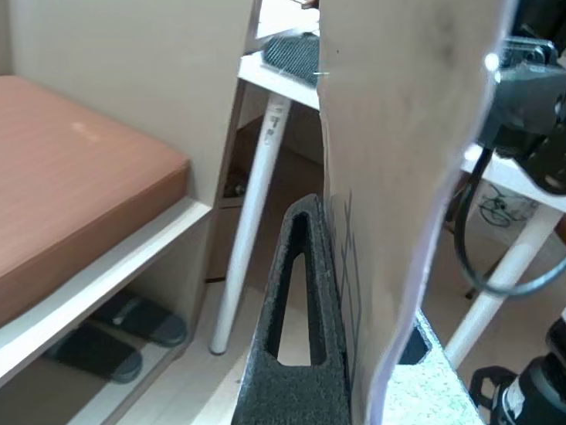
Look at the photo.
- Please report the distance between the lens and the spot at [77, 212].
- The camera is 0.741 meters from the spot at [77, 212].
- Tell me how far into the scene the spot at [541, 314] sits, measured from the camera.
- Estimated at 1.714 meters.
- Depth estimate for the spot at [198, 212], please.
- Approximately 0.969 meters.
